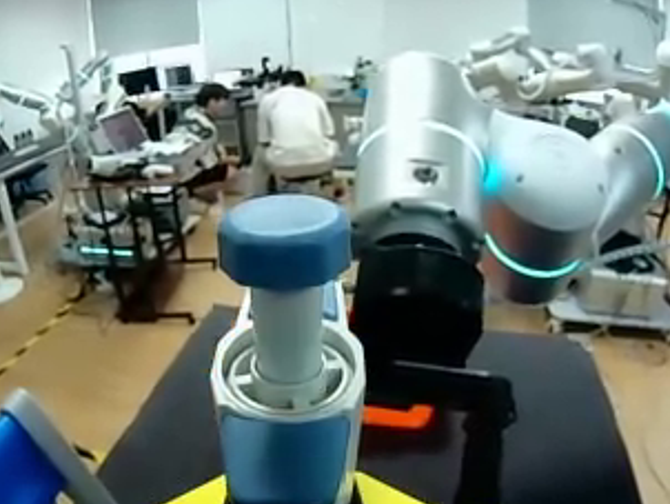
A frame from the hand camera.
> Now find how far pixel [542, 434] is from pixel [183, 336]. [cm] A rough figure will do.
That's roughly 182cm.
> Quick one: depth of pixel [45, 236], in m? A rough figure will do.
The depth is 3.29m.
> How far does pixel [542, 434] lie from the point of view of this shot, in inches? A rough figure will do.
About 22in from the camera.
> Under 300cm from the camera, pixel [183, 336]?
yes
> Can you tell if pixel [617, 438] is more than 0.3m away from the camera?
yes
